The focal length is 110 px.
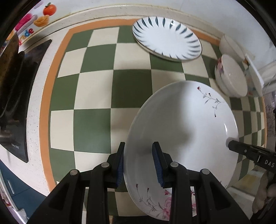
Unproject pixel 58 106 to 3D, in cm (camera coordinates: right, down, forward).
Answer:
(-15.7, -2.1, 16.4)

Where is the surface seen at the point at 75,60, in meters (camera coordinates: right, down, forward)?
(-0.140, -0.127, 0.180)

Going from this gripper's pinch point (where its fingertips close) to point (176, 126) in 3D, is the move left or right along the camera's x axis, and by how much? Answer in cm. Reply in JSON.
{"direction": "right", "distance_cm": 5.5}

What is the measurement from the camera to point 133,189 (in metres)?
0.093

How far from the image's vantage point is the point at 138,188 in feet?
0.319

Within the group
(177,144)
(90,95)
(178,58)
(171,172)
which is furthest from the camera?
(178,58)

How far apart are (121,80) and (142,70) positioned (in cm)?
4.5

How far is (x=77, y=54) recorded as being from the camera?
0.598 feet

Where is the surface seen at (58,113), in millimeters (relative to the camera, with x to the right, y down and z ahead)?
(-155, -8, 162)

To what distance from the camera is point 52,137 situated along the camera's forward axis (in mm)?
154

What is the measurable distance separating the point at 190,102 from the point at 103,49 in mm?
203

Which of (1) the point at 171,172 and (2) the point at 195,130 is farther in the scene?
(2) the point at 195,130

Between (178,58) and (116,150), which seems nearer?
(116,150)

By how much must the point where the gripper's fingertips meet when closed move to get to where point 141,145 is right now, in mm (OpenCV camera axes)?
(3, -3, -16)

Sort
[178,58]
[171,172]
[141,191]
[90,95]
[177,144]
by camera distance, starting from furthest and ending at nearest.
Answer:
[178,58]
[90,95]
[177,144]
[141,191]
[171,172]

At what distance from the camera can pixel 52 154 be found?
0.150 m

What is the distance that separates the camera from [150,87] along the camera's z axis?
0.182 m

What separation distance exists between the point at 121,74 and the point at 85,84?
0.236ft

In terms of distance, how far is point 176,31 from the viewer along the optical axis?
21.3cm

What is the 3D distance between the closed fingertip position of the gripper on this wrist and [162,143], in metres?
0.033

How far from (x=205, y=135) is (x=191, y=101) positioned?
67 mm

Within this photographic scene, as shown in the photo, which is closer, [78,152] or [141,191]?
[141,191]

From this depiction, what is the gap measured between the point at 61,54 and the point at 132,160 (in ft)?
0.953

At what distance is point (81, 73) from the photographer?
177mm

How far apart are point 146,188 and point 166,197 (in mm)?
40

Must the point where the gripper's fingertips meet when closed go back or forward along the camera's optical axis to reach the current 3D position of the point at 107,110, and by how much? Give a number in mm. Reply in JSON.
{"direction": "forward", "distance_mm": 40}

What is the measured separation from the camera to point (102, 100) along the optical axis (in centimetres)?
17.2
